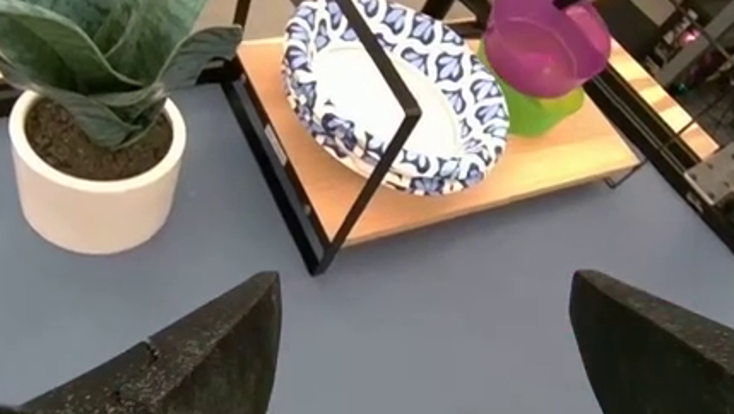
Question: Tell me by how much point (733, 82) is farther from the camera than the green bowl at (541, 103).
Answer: approximately 189.8 centimetres

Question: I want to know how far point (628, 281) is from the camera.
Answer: approximately 55.4 centimetres

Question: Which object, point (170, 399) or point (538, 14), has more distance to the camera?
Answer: point (538, 14)

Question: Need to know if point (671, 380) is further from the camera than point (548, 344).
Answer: no

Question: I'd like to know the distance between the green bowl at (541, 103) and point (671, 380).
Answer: approximately 47.3 centimetres

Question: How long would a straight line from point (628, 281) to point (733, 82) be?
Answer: approximately 239.5 centimetres

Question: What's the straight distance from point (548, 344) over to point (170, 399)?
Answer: approximately 45.4 centimetres

